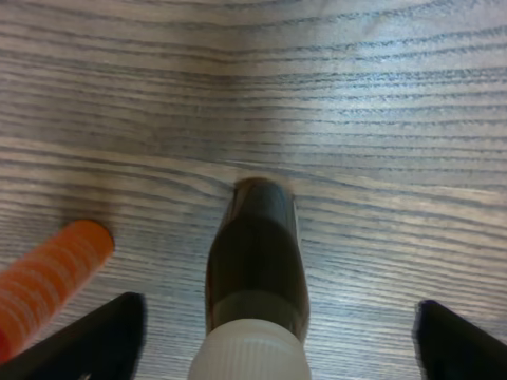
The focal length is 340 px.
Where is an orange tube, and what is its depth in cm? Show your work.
Pixel: (19, 301)
Endpoints: (1, 272), (40, 329)
Apparent span = √((40 - 1)² + (329 - 272)²) = 69 px
Physical span ≈ 2.6 cm
Distance from the camera = focal length × physical span / apparent span = 340 × 2.6 / 69 = 12.8 cm
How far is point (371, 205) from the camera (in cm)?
17.1
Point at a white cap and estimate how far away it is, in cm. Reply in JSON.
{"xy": [250, 355], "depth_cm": 7.1}
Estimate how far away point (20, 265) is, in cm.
13.6
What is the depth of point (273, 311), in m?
0.09
